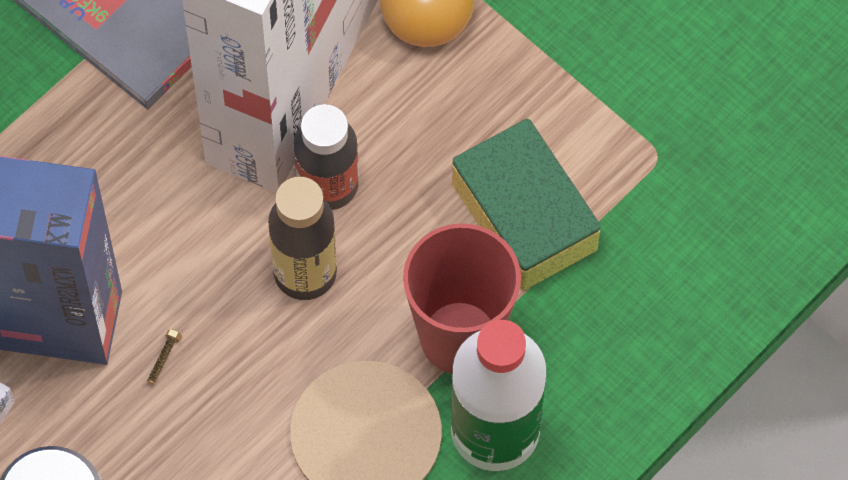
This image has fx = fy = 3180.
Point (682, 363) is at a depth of 2.10 meters.
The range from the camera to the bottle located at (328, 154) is 2.08 meters.
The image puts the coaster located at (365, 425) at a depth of 2.08 meters.
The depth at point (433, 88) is 2.18 meters.
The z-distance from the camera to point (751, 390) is 2.78 meters.
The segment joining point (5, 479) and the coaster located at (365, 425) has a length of 0.26 meters.
